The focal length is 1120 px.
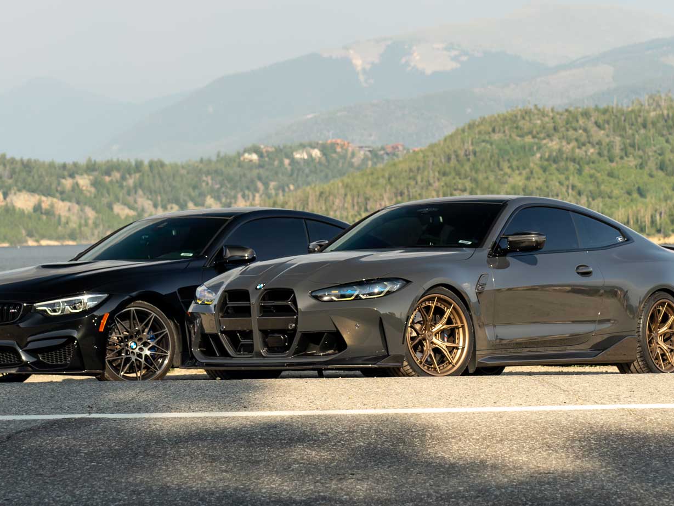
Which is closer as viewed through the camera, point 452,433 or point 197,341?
point 452,433

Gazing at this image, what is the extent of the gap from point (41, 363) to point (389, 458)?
4662 mm

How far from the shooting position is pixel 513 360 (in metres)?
8.98

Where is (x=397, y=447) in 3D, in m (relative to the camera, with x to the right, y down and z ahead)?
(0.32, 1.02, 5.89)

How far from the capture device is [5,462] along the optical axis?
5.60 m

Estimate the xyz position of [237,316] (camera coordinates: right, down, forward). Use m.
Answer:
(-0.76, 0.49, 8.55)

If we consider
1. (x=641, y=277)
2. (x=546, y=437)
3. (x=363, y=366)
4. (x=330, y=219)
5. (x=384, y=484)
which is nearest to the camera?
(x=384, y=484)

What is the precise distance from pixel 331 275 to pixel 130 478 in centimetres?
341

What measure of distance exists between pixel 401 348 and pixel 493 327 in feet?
3.19

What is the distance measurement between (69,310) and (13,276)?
89 cm

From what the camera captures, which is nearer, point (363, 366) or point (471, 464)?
point (471, 464)

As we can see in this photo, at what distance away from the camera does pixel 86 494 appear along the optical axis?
4.90 metres

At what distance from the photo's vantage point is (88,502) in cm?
475

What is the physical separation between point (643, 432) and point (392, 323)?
2320 mm

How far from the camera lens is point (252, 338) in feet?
27.8

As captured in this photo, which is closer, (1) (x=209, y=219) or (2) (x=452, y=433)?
(2) (x=452, y=433)

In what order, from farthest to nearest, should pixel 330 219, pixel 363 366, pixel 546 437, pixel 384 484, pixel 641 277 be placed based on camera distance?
pixel 330 219 > pixel 641 277 > pixel 363 366 > pixel 546 437 > pixel 384 484

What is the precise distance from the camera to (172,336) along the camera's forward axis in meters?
9.80

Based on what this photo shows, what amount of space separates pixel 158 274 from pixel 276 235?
1676 millimetres

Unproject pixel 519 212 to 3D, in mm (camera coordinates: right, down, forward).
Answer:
(1557, -350, 9647)

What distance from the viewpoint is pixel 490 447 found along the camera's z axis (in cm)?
588

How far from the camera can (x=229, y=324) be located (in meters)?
8.58

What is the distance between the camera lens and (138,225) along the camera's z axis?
38.3 ft
